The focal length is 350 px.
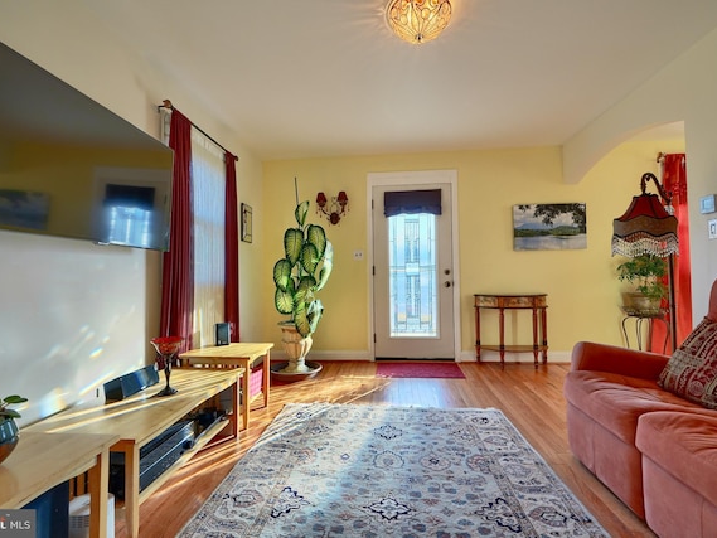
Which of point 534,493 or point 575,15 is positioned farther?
point 575,15

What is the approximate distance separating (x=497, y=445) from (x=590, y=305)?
2648 mm

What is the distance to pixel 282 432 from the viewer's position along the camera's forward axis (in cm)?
220

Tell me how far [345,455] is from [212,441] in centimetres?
85

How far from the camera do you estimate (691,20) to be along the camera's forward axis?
1.99 m

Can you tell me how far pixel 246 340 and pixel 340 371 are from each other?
1031 mm

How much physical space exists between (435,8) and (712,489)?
6.97 ft

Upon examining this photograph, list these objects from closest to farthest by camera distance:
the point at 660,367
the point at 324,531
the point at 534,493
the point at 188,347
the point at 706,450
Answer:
1. the point at 706,450
2. the point at 324,531
3. the point at 534,493
4. the point at 660,367
5. the point at 188,347

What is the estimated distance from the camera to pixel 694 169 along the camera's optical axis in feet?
7.37

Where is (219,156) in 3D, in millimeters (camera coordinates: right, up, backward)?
(-1224, 987, -3071)

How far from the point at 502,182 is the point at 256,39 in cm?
301

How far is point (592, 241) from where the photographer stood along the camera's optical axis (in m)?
3.92

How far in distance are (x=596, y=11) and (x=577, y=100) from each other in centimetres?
116

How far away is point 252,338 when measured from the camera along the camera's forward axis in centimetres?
380

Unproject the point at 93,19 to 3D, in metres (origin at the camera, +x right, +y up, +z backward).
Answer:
(-1.36, 1.28, -1.77)

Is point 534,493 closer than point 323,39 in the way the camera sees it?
Yes

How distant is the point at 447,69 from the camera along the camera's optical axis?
2.40 meters

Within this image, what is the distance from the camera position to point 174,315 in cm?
222

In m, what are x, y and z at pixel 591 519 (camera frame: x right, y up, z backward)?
(0.92, -1.00, -1.42)

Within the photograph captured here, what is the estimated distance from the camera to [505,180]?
404 cm

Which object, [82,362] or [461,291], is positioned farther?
[461,291]

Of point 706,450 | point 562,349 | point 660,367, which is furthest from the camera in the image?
point 562,349

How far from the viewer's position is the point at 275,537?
1.31m
